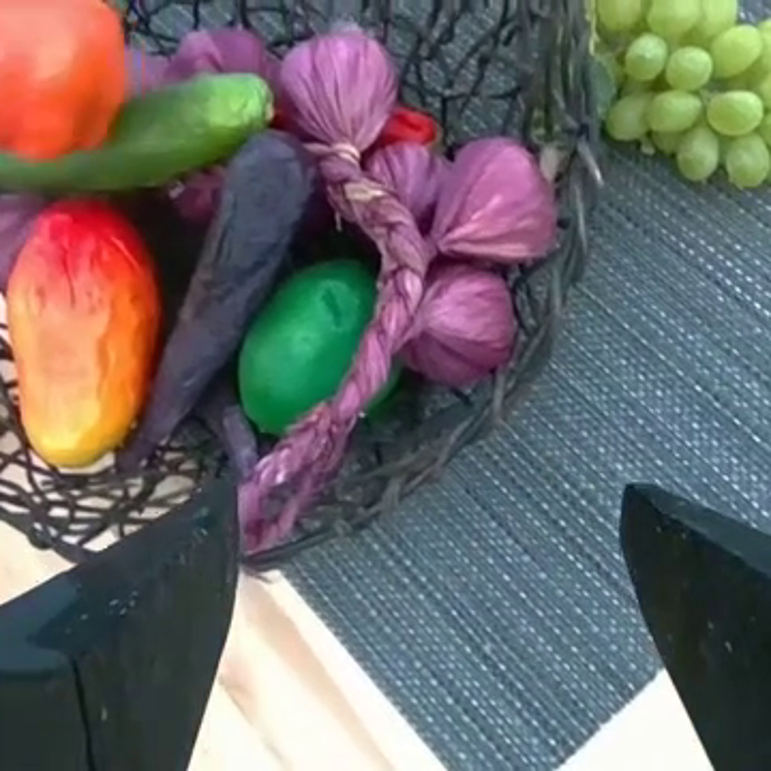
Input: If I exchange the positions of the dark purple eggplant at pixel (x=268, y=172) and the orange pepper at pixel (x=11, y=65), which way does the dark purple eggplant at pixel (x=268, y=172) travel in this photo, right or left?
Output: left
Input: Suppose the basket at pixel (x=521, y=97) and a cup placed at the exact middle of the image trade positions. Which way does the cup travel, right or left?
Output: right
Input: With the origin at the green cucumber at pixel (x=183, y=125) and x increasing to the left in the image, is the orange pepper at pixel (x=11, y=65)'s x coordinate negative or positive?
Output: positive
Input: Imagine wiping the image blank with a sideways stroke beginning at the left border. Does the basket at pixel (x=521, y=97) vanish ahead of the centre point?
Output: no
